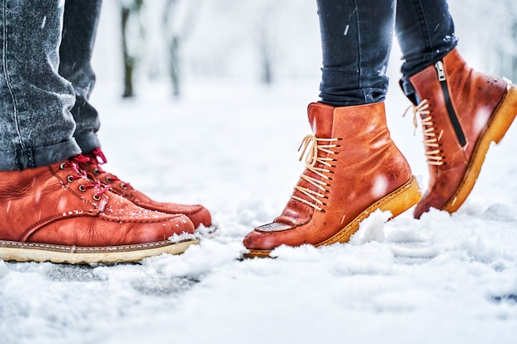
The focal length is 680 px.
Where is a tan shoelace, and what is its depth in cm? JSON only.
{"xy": [310, 164], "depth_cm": 95.8}
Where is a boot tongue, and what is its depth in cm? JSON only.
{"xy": [298, 207], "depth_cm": 94.8}
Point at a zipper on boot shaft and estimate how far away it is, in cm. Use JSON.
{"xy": [449, 104], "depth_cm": 107.3}
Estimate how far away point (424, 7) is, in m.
1.08
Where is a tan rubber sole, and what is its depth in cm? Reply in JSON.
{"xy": [382, 204], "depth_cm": 95.6}
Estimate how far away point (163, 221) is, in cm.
95.5
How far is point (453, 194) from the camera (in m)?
1.08
